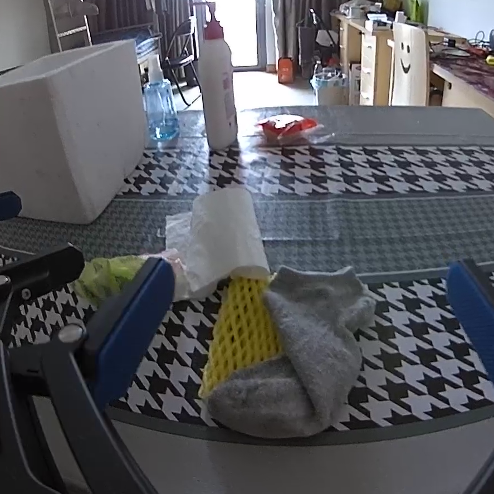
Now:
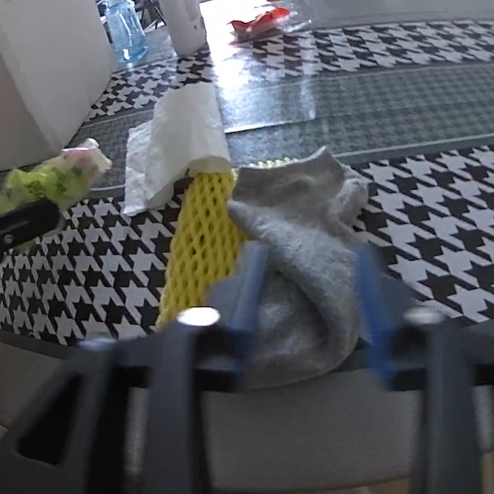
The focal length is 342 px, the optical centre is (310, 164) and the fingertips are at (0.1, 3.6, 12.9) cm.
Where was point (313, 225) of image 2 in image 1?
[324, 324]
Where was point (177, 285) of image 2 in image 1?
[218, 365]
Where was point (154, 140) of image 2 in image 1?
[196, 236]
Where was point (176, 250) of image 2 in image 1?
[218, 337]
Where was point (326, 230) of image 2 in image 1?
[332, 331]
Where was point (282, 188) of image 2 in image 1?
[308, 291]
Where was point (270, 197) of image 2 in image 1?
[297, 296]
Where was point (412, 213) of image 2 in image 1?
[415, 328]
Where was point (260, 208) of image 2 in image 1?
[287, 302]
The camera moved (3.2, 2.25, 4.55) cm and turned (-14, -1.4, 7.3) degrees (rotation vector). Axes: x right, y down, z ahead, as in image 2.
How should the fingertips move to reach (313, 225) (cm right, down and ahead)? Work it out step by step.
Match in image 1: (324, 324)
Lens distortion: too large to triangulate
Depth by eye ≈ 16.3 cm
Right of the camera = (x - centre x) × depth / focal length = (313 - 310) × 16.3 / 342 = 0.1 cm
Down from the camera = (y - centre y) × depth / focal length = (225 - 164) × 16.3 / 342 = 2.9 cm
Offset = (right, down, depth) - fingertips = (0.1, 2.9, 16.3) - (0.1, 3.6, 12.9) = (0.0, -0.7, 3.4) cm
Would the fingertips close on that exact spot? no
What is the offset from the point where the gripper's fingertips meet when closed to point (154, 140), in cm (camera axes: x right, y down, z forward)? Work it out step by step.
Match in image 1: (196, 236)
Lens distortion: too large to triangulate
Depth by eye ≈ 23.8 cm
Right of the camera ≈ -11.7 cm
Down from the camera ≈ -1.8 cm
Offset = (right, down, depth) - fingertips = (-11.7, -1.8, 23.8) - (0.1, 3.6, 12.9) = (-11.8, -5.4, 10.9) cm
Would the fingertips close on that exact spot? no
